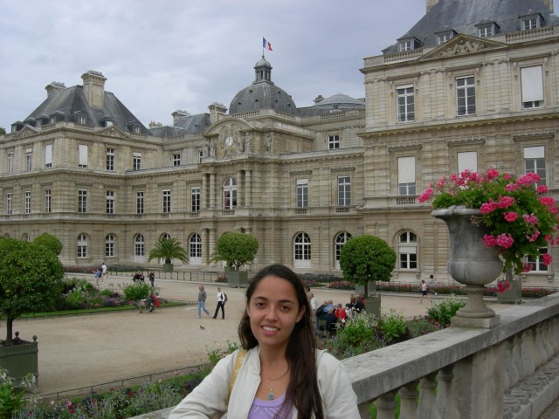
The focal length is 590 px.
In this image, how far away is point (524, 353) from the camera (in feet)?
24.7

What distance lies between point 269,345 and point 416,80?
3236 centimetres

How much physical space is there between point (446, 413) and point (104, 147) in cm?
5394

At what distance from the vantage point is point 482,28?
32.3m

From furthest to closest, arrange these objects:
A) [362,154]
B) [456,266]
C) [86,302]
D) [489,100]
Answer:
[362,154], [489,100], [86,302], [456,266]

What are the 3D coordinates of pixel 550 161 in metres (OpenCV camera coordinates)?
(13.82, -2.43, 29.86)

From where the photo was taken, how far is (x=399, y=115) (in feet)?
111

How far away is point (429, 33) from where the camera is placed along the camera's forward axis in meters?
35.1

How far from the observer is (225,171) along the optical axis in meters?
46.7

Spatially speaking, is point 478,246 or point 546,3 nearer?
point 478,246

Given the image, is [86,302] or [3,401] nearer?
[3,401]

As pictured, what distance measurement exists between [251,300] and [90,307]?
79.1ft

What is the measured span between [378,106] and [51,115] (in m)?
33.7

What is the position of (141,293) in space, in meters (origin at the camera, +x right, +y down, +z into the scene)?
(-6.27, 3.84, 26.69)

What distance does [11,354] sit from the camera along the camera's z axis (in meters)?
12.1

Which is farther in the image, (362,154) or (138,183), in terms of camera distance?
(138,183)

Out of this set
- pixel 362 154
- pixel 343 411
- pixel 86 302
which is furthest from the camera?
pixel 362 154

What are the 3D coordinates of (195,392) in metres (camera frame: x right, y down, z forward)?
(-0.42, 0.91, 2.91)

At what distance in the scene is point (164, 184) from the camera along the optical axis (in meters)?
53.9

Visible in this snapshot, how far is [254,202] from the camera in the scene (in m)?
45.1

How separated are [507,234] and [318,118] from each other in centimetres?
4534

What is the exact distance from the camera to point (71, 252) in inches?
2060

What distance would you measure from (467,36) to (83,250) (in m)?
38.1
